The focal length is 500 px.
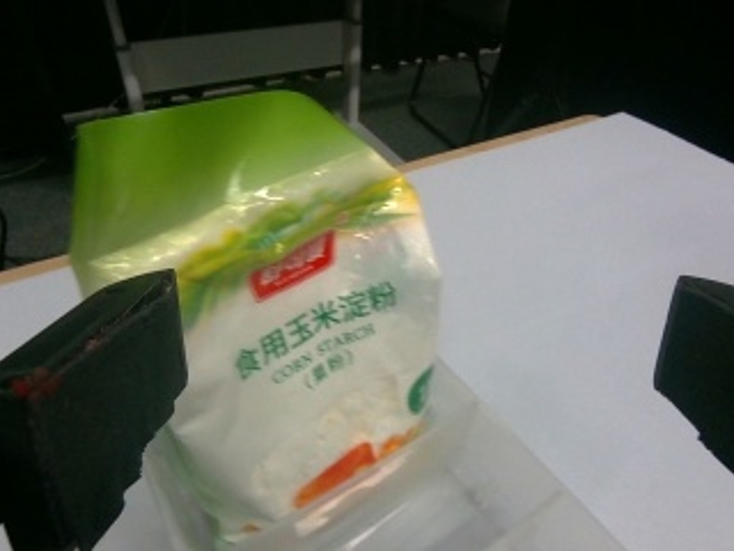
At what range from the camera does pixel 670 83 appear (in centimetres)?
103.0

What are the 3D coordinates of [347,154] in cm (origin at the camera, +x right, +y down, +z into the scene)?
(-0.7, -4.5, 18.6)

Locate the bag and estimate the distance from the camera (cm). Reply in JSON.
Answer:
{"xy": [290, 311], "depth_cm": 18.7}

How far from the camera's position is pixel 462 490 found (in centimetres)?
26.4

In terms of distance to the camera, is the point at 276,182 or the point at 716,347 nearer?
the point at 716,347

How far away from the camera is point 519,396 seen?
31.3 cm

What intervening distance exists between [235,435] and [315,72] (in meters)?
2.299

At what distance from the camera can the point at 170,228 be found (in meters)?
0.149

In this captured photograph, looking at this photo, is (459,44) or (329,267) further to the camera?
(459,44)

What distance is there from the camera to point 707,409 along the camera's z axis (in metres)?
0.078

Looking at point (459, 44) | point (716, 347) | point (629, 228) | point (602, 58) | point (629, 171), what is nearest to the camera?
point (716, 347)

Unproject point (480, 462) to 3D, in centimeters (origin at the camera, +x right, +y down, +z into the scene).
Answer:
(5.7, 9.5, 25.1)

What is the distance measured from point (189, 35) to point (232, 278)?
5.513 ft

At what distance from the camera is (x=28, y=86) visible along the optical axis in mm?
1387

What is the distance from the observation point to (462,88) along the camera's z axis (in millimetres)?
2396

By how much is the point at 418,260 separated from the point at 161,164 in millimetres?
102

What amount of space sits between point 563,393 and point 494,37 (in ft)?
5.419

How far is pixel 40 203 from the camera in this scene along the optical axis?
5.074ft
